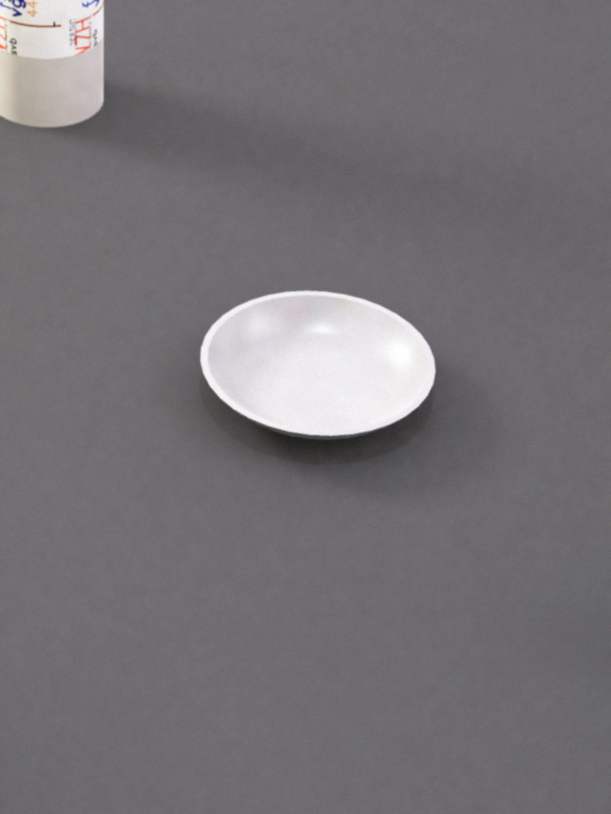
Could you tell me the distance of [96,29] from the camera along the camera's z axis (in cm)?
95.1

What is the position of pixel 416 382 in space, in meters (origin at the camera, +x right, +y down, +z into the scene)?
(0.048, -0.010, 0.798)

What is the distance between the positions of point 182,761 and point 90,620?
76mm

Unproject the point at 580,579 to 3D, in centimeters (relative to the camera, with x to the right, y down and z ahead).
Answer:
(10.8, 6.8, 73.0)

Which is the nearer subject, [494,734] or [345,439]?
[494,734]

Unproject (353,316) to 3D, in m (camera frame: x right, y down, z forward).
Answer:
(0.022, -0.040, 0.832)

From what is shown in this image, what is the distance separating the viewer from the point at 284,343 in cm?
82.8

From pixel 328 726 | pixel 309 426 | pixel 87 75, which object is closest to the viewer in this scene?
pixel 328 726

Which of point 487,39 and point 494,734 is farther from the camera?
point 487,39

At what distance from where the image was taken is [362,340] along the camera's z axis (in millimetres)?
829

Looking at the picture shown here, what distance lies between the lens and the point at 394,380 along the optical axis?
810 mm

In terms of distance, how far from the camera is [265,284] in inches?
34.24

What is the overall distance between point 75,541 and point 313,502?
98mm

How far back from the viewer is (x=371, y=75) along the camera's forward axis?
103.2 cm

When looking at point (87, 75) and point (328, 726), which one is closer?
point (328, 726)

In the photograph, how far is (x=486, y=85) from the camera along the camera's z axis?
3.384 ft

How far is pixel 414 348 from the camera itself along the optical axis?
813 millimetres

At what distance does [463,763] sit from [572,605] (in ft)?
0.309

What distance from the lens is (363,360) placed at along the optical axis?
0.822m

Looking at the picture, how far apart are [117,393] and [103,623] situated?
0.449 ft

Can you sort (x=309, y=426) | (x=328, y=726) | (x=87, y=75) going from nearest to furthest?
(x=328, y=726), (x=309, y=426), (x=87, y=75)

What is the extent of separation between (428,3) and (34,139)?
0.912 ft

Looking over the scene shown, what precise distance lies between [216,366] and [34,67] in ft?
0.771
